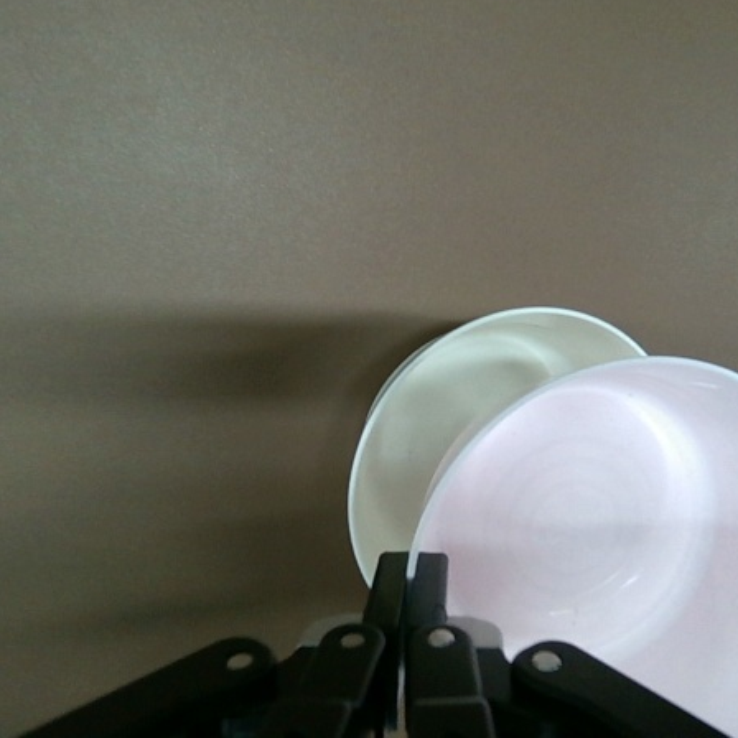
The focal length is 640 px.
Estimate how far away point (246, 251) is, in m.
0.210
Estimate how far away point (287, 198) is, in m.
0.212
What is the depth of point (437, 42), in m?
0.218
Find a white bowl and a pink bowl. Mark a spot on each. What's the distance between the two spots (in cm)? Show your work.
White bowl: at (439, 417), depth ≈ 23.7 cm
Pink bowl: at (644, 524), depth ≈ 19.7 cm
Offset across the image ≈ 7.1 cm
Depth offset = 23.7 − 19.7 = 4.0 cm
Total distance = √(offset across the image² + depth offset²) = √(7.1² + 4.0²) = 8.1 cm
